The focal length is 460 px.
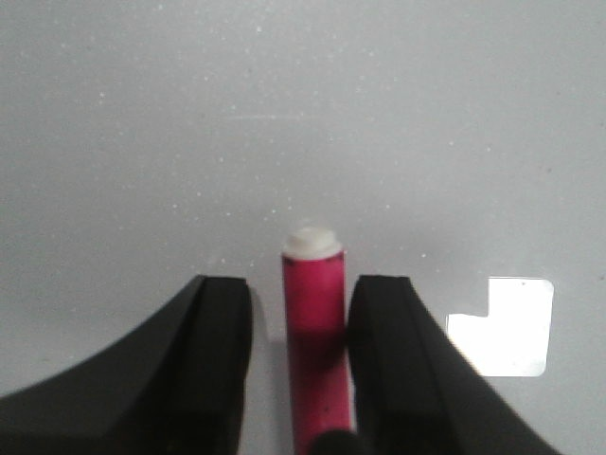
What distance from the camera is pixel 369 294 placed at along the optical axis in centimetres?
10.4

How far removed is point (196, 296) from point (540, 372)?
9.6 cm

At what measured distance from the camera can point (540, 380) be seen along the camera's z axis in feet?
0.421

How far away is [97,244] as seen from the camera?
0.404 ft

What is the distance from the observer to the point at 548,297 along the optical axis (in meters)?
0.125

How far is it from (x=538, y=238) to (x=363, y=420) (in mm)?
68

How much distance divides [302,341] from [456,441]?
53 millimetres

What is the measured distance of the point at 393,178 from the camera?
0.121 metres

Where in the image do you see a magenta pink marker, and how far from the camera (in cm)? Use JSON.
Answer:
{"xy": [314, 314], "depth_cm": 11.1}

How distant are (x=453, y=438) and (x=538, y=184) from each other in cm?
7.7

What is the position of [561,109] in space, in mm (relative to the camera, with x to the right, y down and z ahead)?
(65, -25, 118)

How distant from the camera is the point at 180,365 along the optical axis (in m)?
0.081

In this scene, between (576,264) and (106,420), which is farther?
(576,264)

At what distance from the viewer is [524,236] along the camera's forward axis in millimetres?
123

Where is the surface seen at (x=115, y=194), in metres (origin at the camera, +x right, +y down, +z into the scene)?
(-0.049, -0.003, 0.121)

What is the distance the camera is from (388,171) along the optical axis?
0.395 ft

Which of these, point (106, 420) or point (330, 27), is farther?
point (330, 27)
